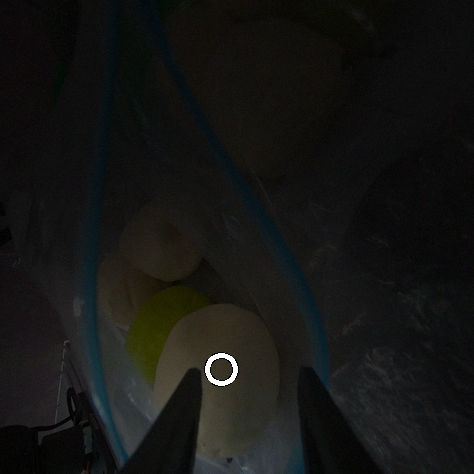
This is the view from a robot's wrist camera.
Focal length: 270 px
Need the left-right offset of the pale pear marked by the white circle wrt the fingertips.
left by 1.4 cm
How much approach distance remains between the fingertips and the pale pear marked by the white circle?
2.9 cm
